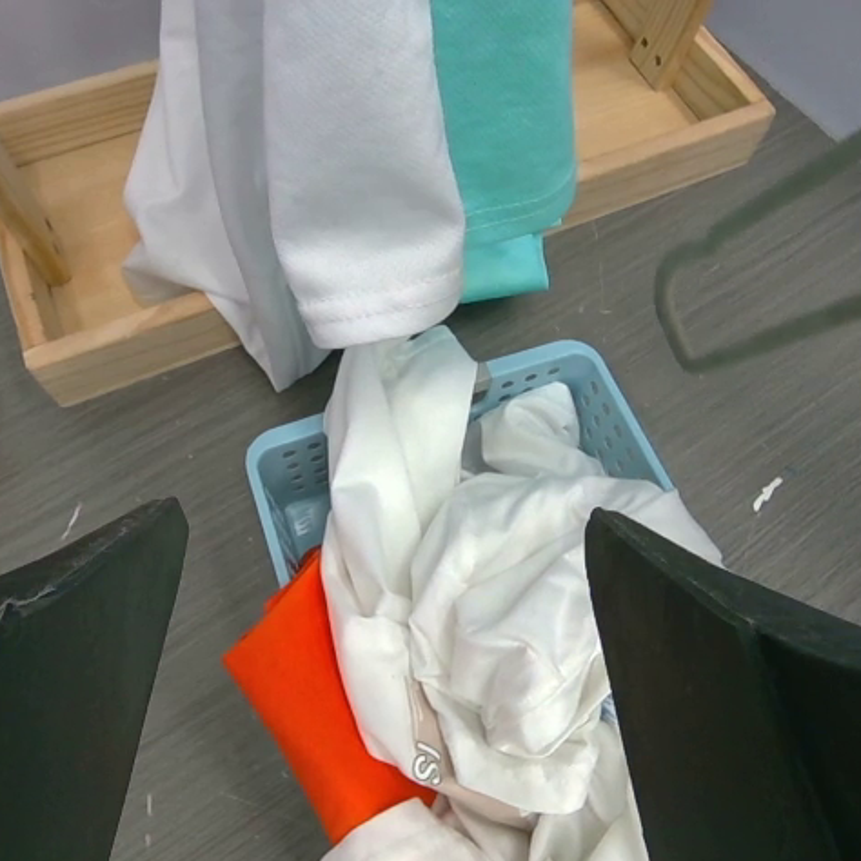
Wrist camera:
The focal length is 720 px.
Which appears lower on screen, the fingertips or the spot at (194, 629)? the spot at (194, 629)
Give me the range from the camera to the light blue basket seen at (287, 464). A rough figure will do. 16 inches
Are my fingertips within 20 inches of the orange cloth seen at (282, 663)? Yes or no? yes
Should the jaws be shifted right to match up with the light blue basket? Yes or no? no
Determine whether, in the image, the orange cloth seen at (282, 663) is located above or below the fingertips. below
